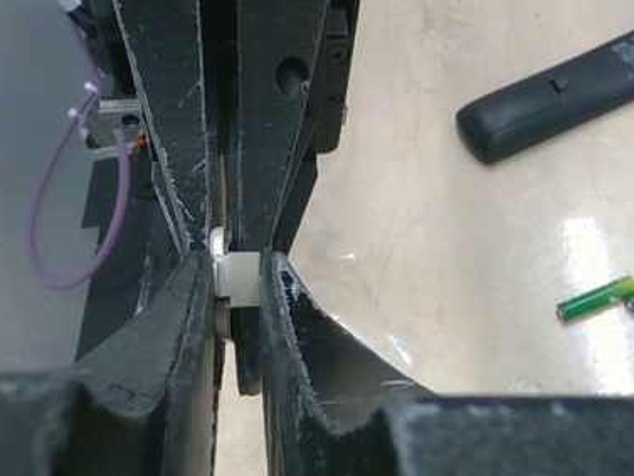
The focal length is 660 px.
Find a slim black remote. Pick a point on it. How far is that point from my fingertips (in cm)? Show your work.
Where the fingertips would meet: pixel (239, 265), depth ≈ 14.9 cm
Slim black remote: pixel (606, 81), depth ≈ 42.8 cm
Ahead = object depth - fingertip depth = 42.8 - 14.9 = 27.9 cm
Right of the fingertips ≈ 23.6 cm
Down from the fingertips ≈ -8.5 cm
Total distance = sqrt(ahead^2 + right^2 + down^2) = sqrt(27.9^2 + 23.6^2 + (-8.5)^2) = 37.5 cm
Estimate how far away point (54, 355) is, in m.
0.480
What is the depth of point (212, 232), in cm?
15.4
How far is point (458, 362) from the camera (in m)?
0.385
